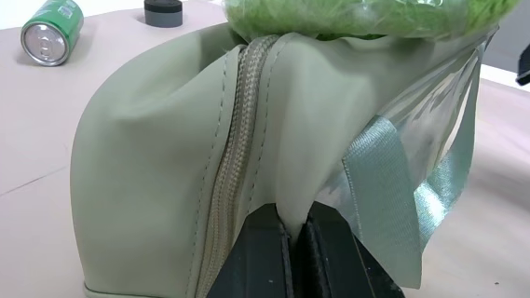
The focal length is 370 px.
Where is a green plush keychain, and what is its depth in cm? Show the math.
Pixel: (326, 3)
Edge pixels: (225, 5), (514, 5)
Apparent size = 514 - 225 = 289 px
Real size ≈ 7.4 cm
Depth = focal length × real size / apparent size = 370 × 7.4 / 289 = 9.5 cm
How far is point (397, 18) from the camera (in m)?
0.086
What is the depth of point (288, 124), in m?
0.088
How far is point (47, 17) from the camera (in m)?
0.422
